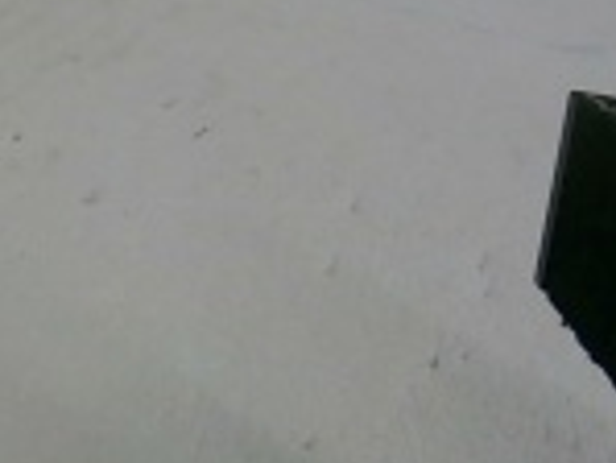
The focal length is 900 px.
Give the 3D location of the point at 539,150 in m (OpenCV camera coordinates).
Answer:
(0.047, -0.017, 0.199)

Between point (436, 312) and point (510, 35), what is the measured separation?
9.7 centimetres

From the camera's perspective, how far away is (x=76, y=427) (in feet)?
0.476

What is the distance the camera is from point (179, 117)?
211 mm

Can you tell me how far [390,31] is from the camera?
23.7 centimetres

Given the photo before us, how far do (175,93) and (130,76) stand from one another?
1.5cm

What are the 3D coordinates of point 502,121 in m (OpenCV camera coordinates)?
(0.041, -0.024, 0.207)

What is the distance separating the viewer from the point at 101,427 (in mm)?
145

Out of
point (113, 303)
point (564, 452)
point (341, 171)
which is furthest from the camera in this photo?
point (341, 171)

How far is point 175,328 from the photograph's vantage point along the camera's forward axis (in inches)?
6.37

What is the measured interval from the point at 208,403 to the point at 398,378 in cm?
3.2

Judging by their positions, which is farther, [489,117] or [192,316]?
[489,117]

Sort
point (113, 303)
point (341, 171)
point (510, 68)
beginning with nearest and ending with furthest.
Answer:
point (113, 303) < point (341, 171) < point (510, 68)

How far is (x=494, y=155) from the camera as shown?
0.651 ft

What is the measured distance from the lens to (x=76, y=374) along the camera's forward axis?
15.4 cm

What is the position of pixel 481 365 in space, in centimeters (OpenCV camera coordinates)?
(2.8, 2.2, 15.7)

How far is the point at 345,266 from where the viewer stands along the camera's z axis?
0.174m

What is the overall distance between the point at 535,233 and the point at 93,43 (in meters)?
0.125

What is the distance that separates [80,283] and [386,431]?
0.064 meters

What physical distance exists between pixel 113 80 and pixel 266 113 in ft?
0.138

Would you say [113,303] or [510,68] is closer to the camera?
[113,303]

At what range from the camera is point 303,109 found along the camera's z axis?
21.2 cm
